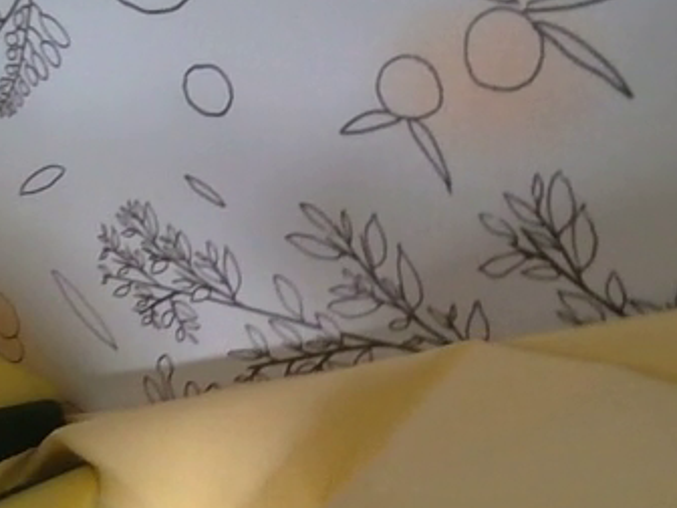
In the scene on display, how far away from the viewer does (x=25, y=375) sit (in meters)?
0.12

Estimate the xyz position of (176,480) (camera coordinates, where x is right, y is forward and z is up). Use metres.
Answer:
(-0.021, 0.099, -0.029)

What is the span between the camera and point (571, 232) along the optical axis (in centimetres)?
6.7

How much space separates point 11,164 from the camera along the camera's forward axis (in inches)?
4.09

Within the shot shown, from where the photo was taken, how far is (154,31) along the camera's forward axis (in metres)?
0.08

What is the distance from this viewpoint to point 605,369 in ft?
0.21

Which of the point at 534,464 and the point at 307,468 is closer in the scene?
the point at 534,464

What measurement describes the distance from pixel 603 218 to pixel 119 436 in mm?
70

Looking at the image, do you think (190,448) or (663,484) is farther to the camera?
(190,448)

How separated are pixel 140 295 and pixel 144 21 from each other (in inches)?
1.37

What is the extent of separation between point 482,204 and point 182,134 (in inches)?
1.36

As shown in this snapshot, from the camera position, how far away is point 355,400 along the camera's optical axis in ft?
0.27

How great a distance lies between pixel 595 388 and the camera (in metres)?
0.06

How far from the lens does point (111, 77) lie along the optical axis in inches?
3.46

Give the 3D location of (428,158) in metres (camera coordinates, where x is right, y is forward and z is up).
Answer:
(0.008, 0.071, 0.008)

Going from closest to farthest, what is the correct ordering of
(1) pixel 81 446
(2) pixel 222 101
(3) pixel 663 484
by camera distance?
(3) pixel 663 484 < (2) pixel 222 101 < (1) pixel 81 446

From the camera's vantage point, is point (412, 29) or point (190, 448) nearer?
point (412, 29)

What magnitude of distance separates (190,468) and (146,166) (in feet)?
0.12

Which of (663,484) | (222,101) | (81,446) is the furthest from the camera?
(81,446)

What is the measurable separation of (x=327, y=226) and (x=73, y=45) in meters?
0.04

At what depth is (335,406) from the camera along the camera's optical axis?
8.2cm

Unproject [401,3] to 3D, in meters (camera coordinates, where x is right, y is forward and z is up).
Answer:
(0.005, 0.067, 0.021)

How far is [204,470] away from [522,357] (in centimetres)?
4.5
